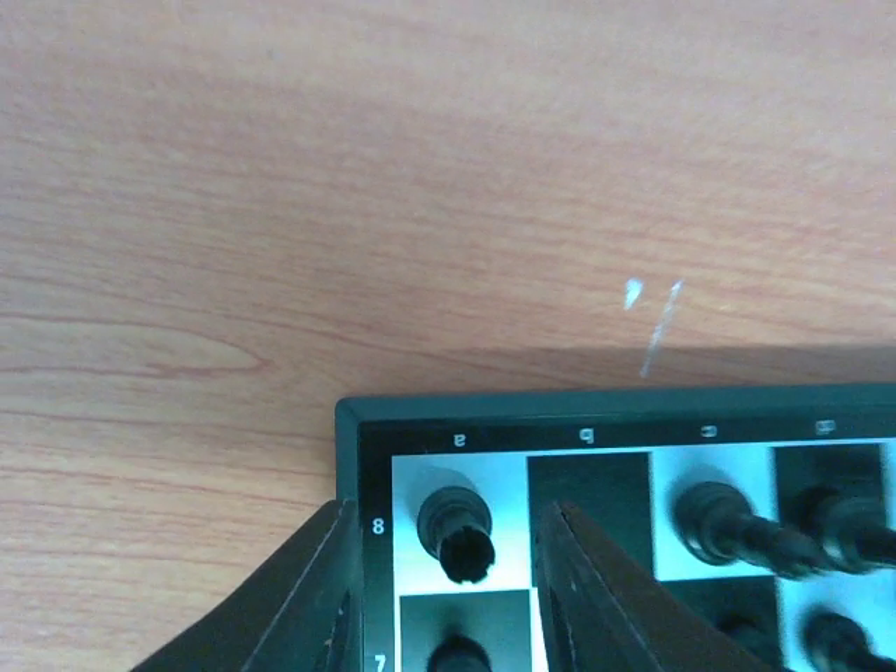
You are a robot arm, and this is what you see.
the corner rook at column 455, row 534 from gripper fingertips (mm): 12
